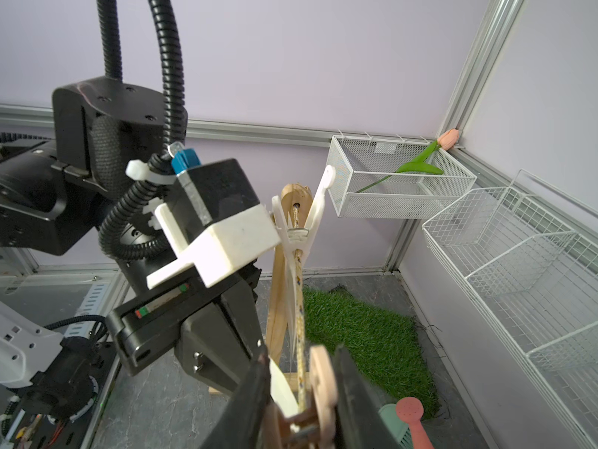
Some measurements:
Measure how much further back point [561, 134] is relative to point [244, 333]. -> 24.8 centimetres
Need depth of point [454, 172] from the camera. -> 55.7 centimetres
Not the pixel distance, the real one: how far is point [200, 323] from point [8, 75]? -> 61.5 centimetres
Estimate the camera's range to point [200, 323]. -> 14.4 centimetres
